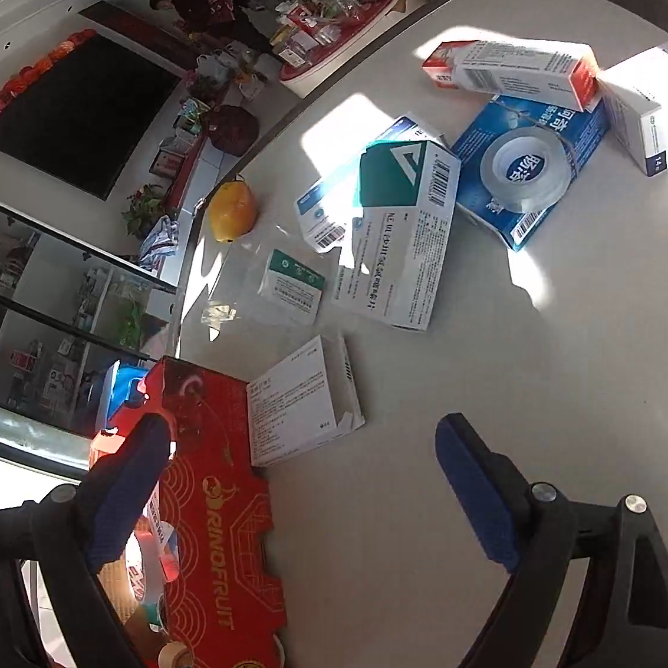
Suppose an object were set at the exact midpoint of the TV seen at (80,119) and the yellow fruit seen at (231,210). Would it show up right of the TV in the image?
1: yes
2: no
1
If the wrist rolled 180 degrees so the camera is upside down, would the TV show up to the right or left of the yellow fruit seen at (231,210)?
1: left
2: right
2
Assuming they are the same real size, which would fill less of this camera's frame, the yellow fruit seen at (231,210) or the TV?
1: the yellow fruit
2: the TV
2
